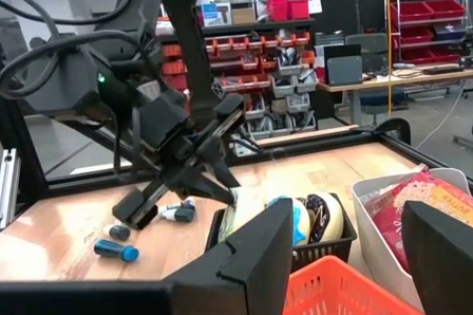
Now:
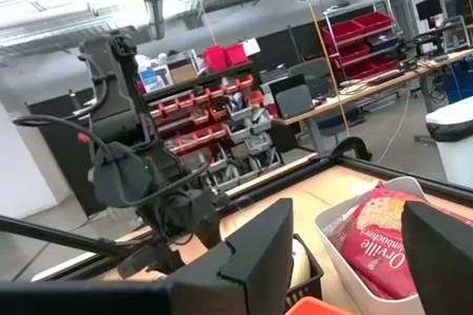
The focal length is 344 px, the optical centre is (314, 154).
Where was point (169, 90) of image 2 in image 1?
[226, 29]
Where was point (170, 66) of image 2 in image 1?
[232, 5]
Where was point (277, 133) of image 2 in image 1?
[318, 98]
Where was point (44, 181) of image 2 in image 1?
hidden
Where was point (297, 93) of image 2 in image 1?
[349, 63]
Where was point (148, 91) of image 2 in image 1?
[206, 25]
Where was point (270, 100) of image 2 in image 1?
[321, 64]
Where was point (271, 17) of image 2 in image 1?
out of view
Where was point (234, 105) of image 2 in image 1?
[285, 59]
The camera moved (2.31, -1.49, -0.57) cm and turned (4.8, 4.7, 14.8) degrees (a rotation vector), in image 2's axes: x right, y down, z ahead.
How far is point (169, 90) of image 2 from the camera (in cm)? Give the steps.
Same point in image 1: (226, 29)
Lens distortion: small
Corrected for the turn = (226, 29) rotated by (-4.8, -4.7, -14.8) degrees = (172, 87)
Parallax in x = 172 - 169 = 3 px, too small to triangulate
Estimated depth: about 211.4 cm
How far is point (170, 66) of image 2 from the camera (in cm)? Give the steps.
Same point in image 1: (232, 5)
Lens distortion: small
Corrected for the turn = (232, 5) rotated by (-4.8, -4.7, -14.8) degrees = (173, 63)
Parallax in x = 173 - 170 = 3 px, too small to triangulate
Estimated depth: about 217.3 cm
